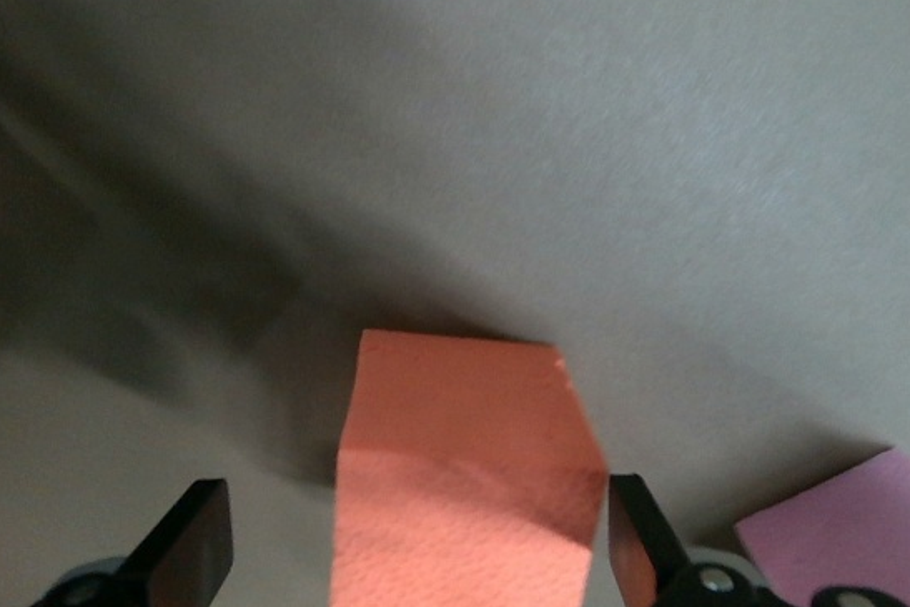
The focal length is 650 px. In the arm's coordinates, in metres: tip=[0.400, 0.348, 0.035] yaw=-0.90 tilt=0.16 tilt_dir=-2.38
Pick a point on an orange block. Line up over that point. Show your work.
Orange block: pixel (471, 471)
Spot straight below the gripper: (420, 484)
Error right in the picture ~ 0.012 m
Error up in the picture ~ 0.020 m
Picture right, in the arm's axes = (cos(yaw), sin(yaw)) = (cos(-0.90), sin(-0.90)) = (0.622, -0.783)
Picture up, in the arm's axes = (-sin(yaw), cos(yaw)) = (0.783, 0.622)
Move = error right * picture right + error up * picture up = 0.012 * (0.622, -0.783) + 0.020 * (0.783, 0.622) = (0.023, 0.003) m
Target = tip + move = (0.400, 0.348) + (0.023, 0.003) = (0.423, 0.351) m
Distance to move = sqrt(0.023**2 + 0.003**2) = 0.023 m
Lined up before the move (within 0.02 m)? 0.023 >= 0.02, so no
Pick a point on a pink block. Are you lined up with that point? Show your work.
Pink block: pixel (879, 526)
Spot straight below the gripper: (420, 484)
Error right in the picture ~ 0.136 m
Error up in the picture ~ -0.031 m
Picture right, in the arm's axes = (cos(yaw), sin(yaw)) = (cos(-0.90), sin(-0.90)) = (0.622, -0.783)
Picture up, in the arm's axes = (-sin(yaw), cos(yaw)) = (0.783, 0.622)
Move = error right * picture right + error up * picture up = 0.136 * (0.622, -0.783) + (-0.031) * (0.783, 0.622) = (0.060, -0.126) m
Target = tip + move = (0.400, 0.348) + (0.060, -0.126) = (0.460, 0.222) m
Distance to move = sqrt(0.060**2 + (-0.126)**2) = 0.140 m
Lined up (within 0.02 m)? 0.140 >= 0.02, so no
